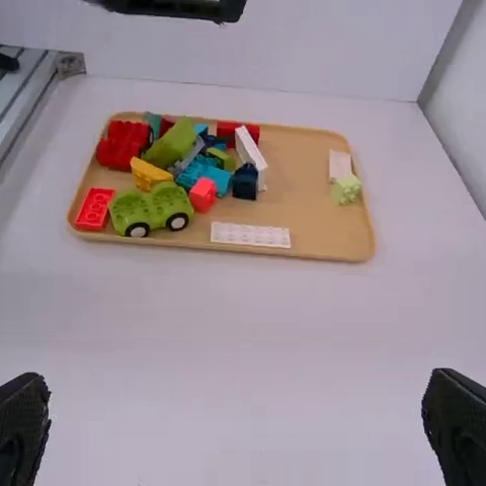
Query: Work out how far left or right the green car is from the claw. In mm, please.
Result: left: 104
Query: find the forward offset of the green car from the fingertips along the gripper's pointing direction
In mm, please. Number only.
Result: 366
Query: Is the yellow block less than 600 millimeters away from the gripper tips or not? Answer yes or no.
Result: yes
